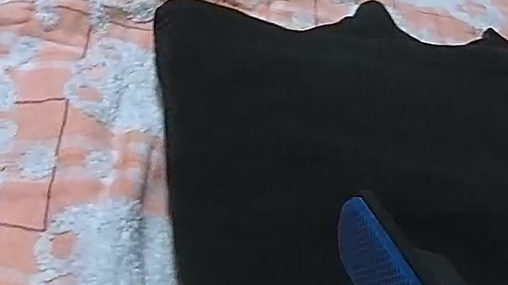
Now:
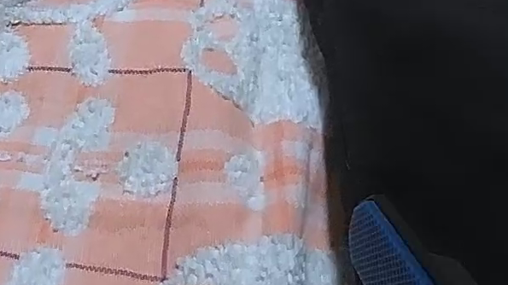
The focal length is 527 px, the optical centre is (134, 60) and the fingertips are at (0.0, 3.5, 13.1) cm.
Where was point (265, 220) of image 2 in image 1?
[111, 189]
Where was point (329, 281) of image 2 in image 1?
[166, 237]
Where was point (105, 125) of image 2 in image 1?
[10, 135]
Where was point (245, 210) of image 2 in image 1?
[99, 185]
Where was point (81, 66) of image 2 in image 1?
out of view
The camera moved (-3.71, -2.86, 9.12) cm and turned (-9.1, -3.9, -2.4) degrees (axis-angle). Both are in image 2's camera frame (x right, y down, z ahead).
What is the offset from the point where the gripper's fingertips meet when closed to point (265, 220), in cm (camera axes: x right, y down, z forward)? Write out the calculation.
Same point in image 1: (111, 189)
Lens distortion: too large to triangulate
Depth ≈ 15.8 cm
Right of the camera ≈ 4.2 cm
Down from the camera ≈ 5.1 cm
From the fingertips = (right, down, depth) - fingertips = (4.2, 5.1, 15.8) - (0.0, 3.5, 13.1) = (4.2, 1.6, 2.7) cm
Would the fingertips close on that exact spot? no
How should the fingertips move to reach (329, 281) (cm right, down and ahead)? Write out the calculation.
Same point in image 1: (166, 237)
Lens distortion: too large to triangulate
Depth ≈ 15.6 cm
Right of the camera ≈ 6.5 cm
Down from the camera ≈ 7.4 cm
From the fingertips = (right, down, depth) - fingertips = (6.5, 7.4, 15.6) - (0.0, 3.5, 13.1) = (6.5, 3.9, 2.5) cm
Would the fingertips close on that exact spot? no
